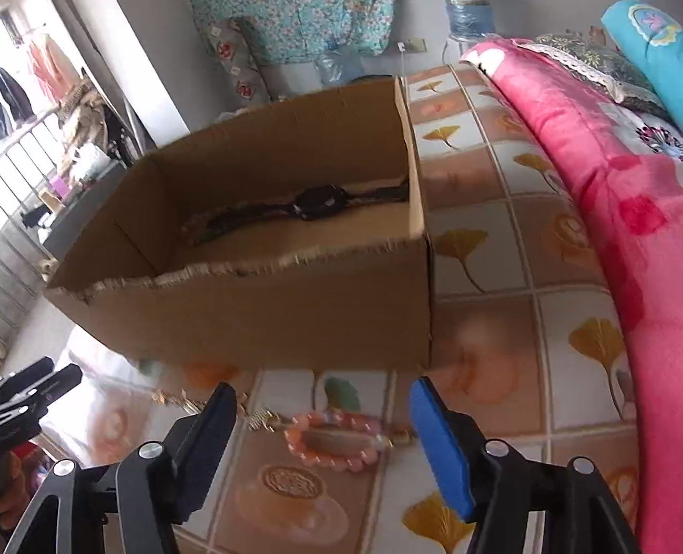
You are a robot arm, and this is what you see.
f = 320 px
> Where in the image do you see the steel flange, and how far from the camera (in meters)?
I can't tell, because I don't see any steel flange.
> What is the depth value of the watch at (319, 204)? Answer in meters.
0.314 m
